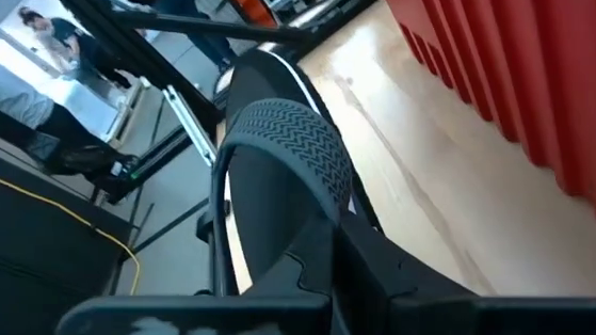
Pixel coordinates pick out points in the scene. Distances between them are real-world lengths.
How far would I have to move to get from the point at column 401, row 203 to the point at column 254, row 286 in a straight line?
0.261 m or so.
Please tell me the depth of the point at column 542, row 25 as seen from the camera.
I'd say 0.150 m.
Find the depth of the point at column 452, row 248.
It's roughly 0.256 m from the lens.
